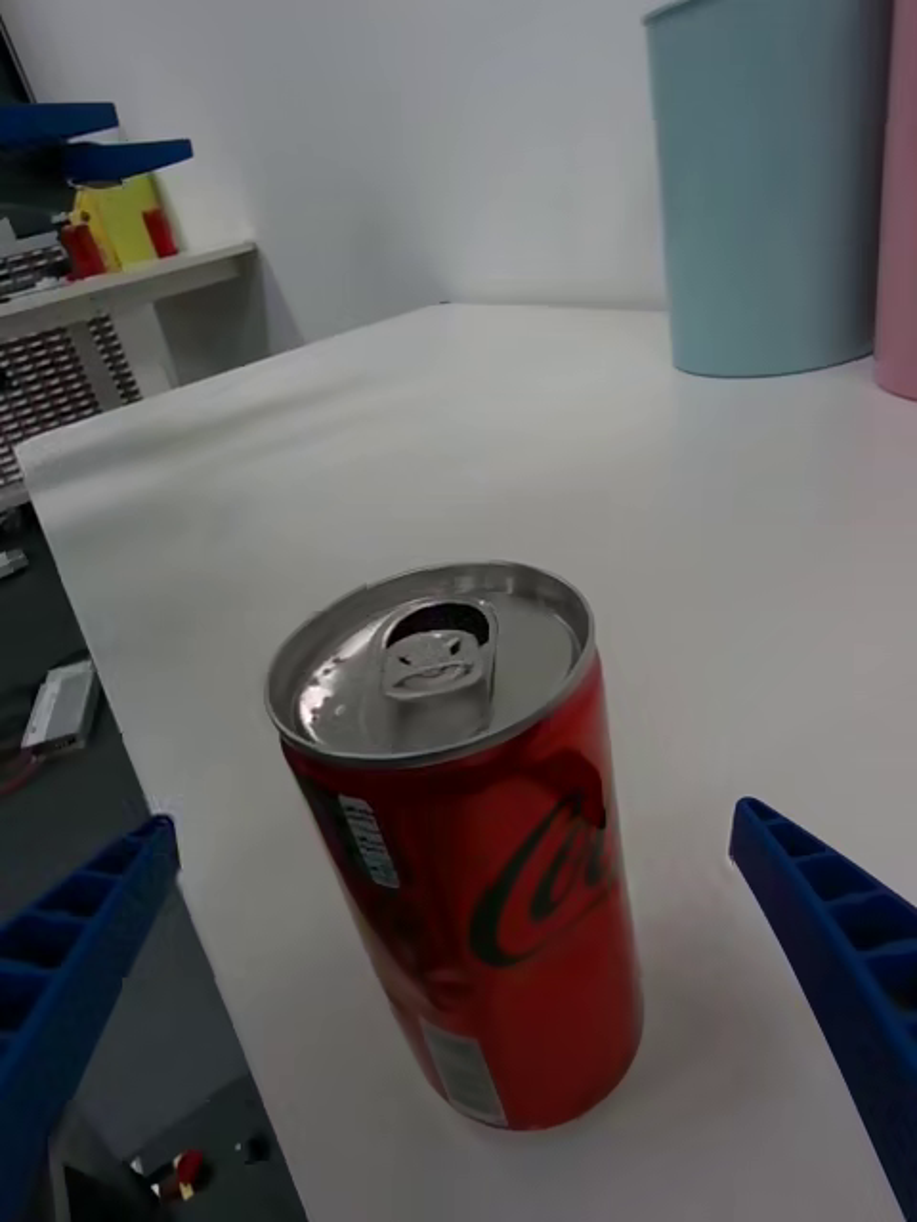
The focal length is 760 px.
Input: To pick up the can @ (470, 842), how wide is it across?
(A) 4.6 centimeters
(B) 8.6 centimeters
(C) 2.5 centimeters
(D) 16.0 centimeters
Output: A
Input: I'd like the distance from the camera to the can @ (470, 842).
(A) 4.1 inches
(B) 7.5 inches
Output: A
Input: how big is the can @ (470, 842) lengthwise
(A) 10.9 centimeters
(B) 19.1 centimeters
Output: A
